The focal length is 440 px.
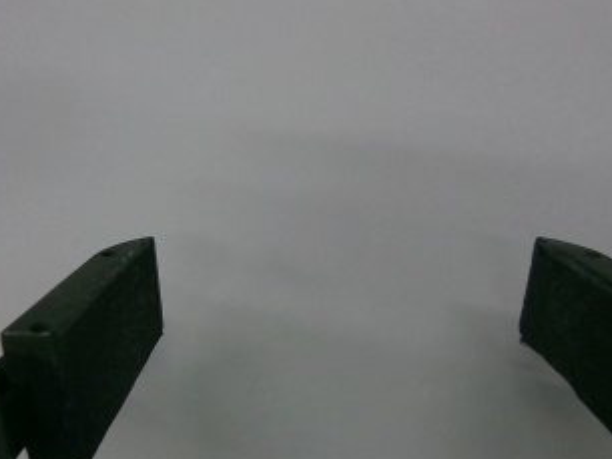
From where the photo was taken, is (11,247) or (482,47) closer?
(11,247)

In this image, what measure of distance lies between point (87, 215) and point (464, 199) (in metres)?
0.116

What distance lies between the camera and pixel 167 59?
6.98 inches

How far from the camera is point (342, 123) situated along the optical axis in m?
0.153

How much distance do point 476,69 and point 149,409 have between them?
6.30 inches

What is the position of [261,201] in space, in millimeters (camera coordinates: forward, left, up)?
(134, 14, 9)

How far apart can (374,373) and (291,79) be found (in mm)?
114

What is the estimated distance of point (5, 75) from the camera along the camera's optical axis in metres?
0.175

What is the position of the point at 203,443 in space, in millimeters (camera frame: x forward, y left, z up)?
(97, 23, -48)

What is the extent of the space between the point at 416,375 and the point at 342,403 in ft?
0.062

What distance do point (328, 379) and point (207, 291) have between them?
40 mm

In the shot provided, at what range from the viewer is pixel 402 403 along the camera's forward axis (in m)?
0.100

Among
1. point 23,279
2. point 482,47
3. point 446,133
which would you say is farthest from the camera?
point 482,47

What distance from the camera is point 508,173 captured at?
138mm

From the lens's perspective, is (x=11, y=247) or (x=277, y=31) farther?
(x=277, y=31)

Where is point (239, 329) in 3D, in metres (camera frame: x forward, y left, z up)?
(0.111, 0.017, -0.026)

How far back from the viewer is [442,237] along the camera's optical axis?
0.125 meters

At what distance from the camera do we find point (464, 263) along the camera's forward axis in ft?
0.395

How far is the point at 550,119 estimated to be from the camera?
15.1cm

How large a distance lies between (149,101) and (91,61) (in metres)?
0.040

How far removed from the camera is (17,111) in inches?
6.38

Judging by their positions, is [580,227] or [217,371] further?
[580,227]

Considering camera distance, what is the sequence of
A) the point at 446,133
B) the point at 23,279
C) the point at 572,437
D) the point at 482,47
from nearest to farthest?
the point at 572,437 → the point at 23,279 → the point at 446,133 → the point at 482,47
